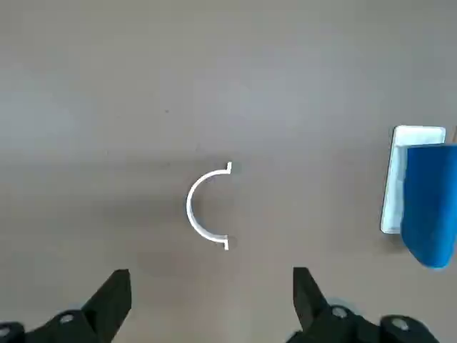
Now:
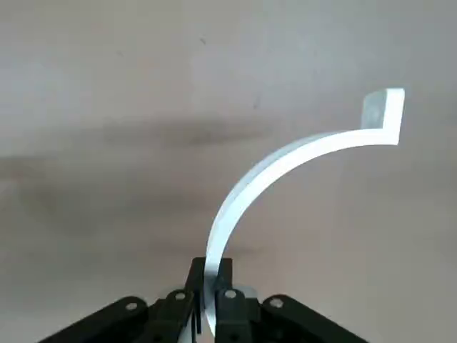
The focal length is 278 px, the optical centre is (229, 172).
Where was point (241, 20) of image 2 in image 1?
[186, 99]
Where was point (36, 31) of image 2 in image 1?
[66, 102]
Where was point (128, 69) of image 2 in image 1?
[119, 124]
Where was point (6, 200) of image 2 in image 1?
[33, 203]
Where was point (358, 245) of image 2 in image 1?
[264, 240]
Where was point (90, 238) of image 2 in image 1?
[86, 230]
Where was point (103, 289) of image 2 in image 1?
[92, 268]
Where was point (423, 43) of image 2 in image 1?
[292, 115]
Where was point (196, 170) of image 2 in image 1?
[157, 187]
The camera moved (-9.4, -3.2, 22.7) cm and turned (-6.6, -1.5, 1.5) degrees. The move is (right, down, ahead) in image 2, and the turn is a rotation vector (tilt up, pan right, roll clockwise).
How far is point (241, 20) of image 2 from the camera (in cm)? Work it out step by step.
Same point in image 1: (186, 99)
Lens distortion: small
With the camera's turn undone = (186, 99) rotated by (6.6, 1.5, -1.5) degrees = (190, 65)
Disparity in x = 190 - 241 = -51 px
Pixels from centre = 190 - 229 = -39 px
Depth = (focal length · move right - pixels from centre · move ahead) / disparity = (278 · (-9.4) - (-39) · 22.7) / (-51) = (-2613.2 - (-885.3)) / (-51) = -1727.9 / (-51) = 33.9 cm
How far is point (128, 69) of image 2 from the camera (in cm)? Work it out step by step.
Same point in image 1: (119, 124)
Lens distortion: small
With the camera's turn undone = (119, 124) rotated by (6.6, 1.5, -1.5) degrees = (123, 94)
Disparity in y = 94 - 69 = 25 px
Pixels from centre = 94 - 172 = -78 px
Depth = (focal length · move down - pixels from centre · move ahead) / disparity = (278 · (-3.2) - (-78) · 22.7) / 25 = (-889.6 - (-1770.6)) / 25 = 881 / 25 = 35.2 cm
